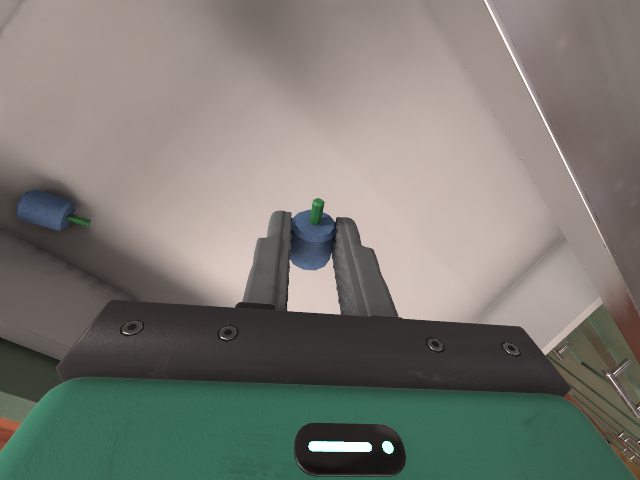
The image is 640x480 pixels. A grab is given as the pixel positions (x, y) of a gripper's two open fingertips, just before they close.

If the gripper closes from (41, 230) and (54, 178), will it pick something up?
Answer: Yes

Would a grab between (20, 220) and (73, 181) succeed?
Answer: Yes

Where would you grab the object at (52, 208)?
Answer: [[46, 229], [68, 185]]

